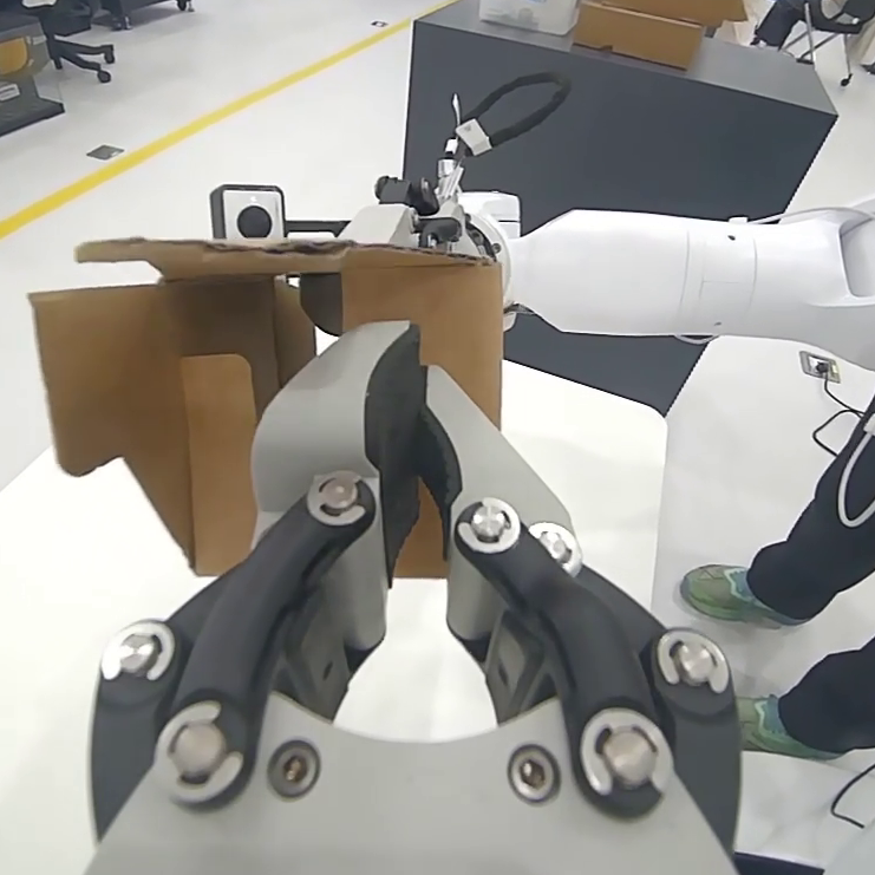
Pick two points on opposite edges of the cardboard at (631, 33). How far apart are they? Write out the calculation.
Real size ≈ 21.2 cm
Opposite edges: (577, 21), (698, 48)
Apparent size = √((698 - 577)² + (48 - 21)²) = 124 px
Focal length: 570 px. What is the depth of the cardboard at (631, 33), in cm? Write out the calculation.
Depth = focal length × real size / apparent size = 570 × 21.2 / 124 = 97.5 cm
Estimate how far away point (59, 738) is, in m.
0.39
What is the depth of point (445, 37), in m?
1.02
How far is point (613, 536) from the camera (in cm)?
54.5
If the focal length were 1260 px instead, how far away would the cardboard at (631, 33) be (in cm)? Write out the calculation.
Depth = focal length × real size / apparent size = 1260 × 21.2 / 124 = 215.4 cm
